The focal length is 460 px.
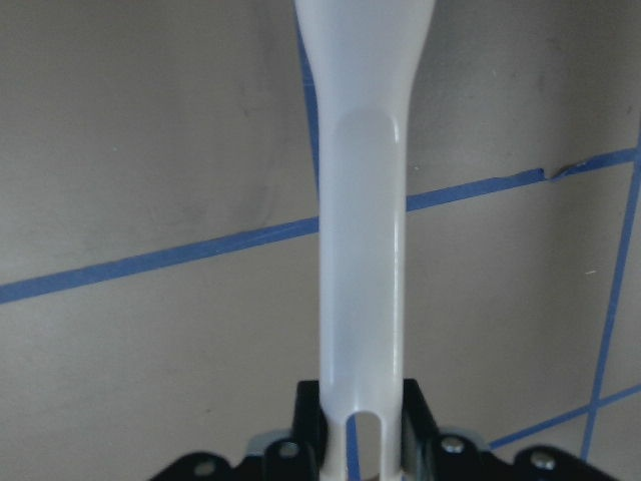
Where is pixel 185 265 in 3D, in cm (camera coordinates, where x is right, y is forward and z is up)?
(-7.8, 25.6, -1.5)

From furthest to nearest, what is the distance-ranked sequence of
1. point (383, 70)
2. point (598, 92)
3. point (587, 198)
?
point (587, 198) > point (598, 92) > point (383, 70)

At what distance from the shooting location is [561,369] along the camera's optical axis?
0.40 meters

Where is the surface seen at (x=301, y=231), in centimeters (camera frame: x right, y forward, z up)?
(-1.4, 27.1, 0.3)

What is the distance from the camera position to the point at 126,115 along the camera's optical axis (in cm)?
22.0

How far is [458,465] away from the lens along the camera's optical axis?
0.10 meters

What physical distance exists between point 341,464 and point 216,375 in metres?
0.17

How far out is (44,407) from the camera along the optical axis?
0.26 m

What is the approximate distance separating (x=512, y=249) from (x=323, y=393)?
0.777 ft

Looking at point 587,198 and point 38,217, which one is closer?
point 38,217

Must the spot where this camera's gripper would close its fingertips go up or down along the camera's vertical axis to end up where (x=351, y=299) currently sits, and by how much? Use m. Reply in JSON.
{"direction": "up", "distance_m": 0.043}

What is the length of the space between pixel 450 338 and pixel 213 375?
0.17 metres

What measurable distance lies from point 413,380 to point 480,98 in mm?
188

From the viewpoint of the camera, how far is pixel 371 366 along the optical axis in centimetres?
13.1

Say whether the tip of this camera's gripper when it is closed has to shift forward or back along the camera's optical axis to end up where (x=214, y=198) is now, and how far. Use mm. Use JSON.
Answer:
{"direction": "forward", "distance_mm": 88}

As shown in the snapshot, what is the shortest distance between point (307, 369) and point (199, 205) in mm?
134

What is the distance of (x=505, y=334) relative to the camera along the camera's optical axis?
35.7 cm

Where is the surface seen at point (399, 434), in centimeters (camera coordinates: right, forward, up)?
(2.1, 13.6, -5.8)

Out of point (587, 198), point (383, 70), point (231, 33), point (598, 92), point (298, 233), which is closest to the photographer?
point (383, 70)

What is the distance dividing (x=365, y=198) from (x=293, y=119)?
0.13 meters

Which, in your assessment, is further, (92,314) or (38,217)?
(92,314)

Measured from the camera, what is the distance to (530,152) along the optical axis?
0.990ft

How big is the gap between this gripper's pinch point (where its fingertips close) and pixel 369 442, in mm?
204

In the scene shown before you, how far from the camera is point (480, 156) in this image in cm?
29.1

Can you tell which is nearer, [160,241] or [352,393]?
[352,393]

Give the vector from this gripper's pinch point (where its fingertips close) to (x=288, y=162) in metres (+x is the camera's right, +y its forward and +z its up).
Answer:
(-0.031, 0.094, 0.101)

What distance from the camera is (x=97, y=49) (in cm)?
20.6
